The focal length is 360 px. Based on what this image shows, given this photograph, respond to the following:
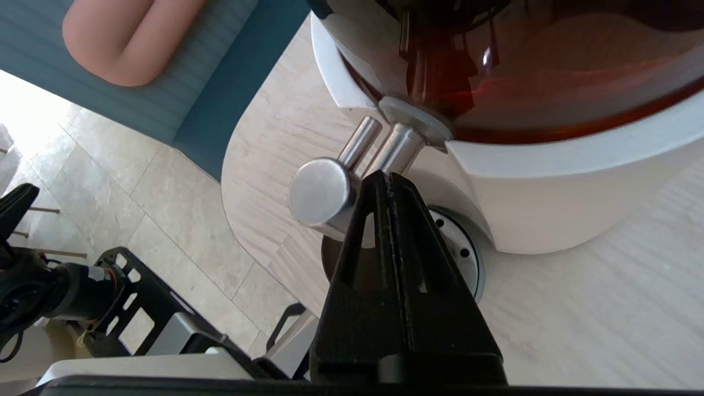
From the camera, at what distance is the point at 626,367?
0.921 feet

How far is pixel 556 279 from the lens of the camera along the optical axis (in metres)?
0.315

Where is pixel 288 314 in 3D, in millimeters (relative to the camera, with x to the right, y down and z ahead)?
(-197, 344, 1067)

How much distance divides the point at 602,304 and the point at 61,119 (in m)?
3.327

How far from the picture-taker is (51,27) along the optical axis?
789 millimetres

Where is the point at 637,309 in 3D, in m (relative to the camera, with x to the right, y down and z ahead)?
(0.231, 0.089, 0.286)

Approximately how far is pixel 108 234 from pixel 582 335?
89.44 inches

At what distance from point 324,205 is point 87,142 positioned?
9.275ft

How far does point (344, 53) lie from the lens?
141 mm

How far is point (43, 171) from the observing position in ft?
8.123

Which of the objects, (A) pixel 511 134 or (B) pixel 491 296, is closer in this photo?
(A) pixel 511 134

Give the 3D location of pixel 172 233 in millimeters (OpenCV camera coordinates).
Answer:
(-882, 160, 1722)

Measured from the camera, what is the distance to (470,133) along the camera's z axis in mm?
136

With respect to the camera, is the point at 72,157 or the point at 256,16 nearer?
the point at 256,16

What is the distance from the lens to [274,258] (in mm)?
444

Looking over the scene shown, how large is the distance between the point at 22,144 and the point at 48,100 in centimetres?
40.1

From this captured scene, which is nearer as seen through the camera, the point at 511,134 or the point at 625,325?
the point at 511,134

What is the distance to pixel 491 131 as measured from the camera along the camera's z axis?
13.2cm

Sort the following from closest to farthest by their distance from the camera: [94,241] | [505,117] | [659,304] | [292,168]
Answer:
[505,117] < [659,304] < [292,168] < [94,241]

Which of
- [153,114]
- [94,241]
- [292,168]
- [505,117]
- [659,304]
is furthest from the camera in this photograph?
[94,241]

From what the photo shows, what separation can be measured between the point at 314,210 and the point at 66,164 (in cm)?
295.8

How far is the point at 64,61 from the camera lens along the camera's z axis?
0.833 m

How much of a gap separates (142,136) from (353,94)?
227.0 cm
